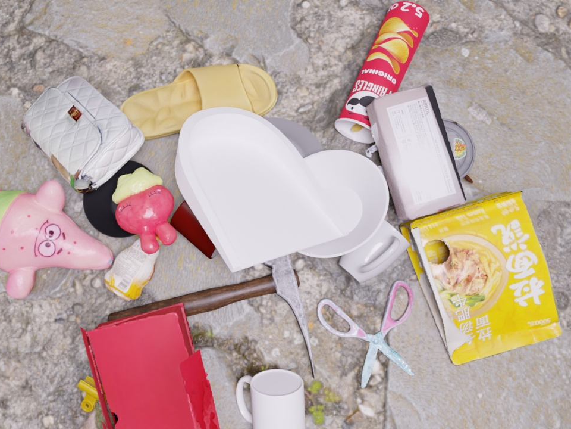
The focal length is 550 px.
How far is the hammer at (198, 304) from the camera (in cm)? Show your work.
Edges: (108, 316), (315, 373)
Physical size across the view ≈ 32.7 cm
Size in pixels = √((315 − 108)² + (373 − 316)²) = 215 px
Distance = focal length × physical size ÷ size in pixels = 550 × 32.7 ÷ 215 = 83.7 cm
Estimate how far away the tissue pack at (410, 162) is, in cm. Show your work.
Edges: (396, 92), (434, 213)
Physical size across the view ≈ 18.5 cm
Size in pixels = √((434 − 396)² + (213 − 92)²) = 127 px
Distance = focal length × physical size ÷ size in pixels = 550 × 18.5 ÷ 127 = 80.1 cm
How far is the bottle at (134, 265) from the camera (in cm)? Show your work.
Edges: (140, 240), (108, 289)
Physical size across the view ≈ 9.1 cm
Size in pixels = √((140 − 108)² + (289 − 240)²) = 59 px
Distance = focal length × physical size ÷ size in pixels = 550 × 9.1 ÷ 59 = 84.8 cm
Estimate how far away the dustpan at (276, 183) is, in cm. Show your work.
Edges: (215, 107), (306, 249)
Physical size across the view ≈ 24.2 cm
Size in pixels = √((306 − 215)² + (249 − 107)²) = 169 px
Distance = focal length × physical size ÷ size in pixels = 550 × 24.2 ÷ 169 = 78.8 cm
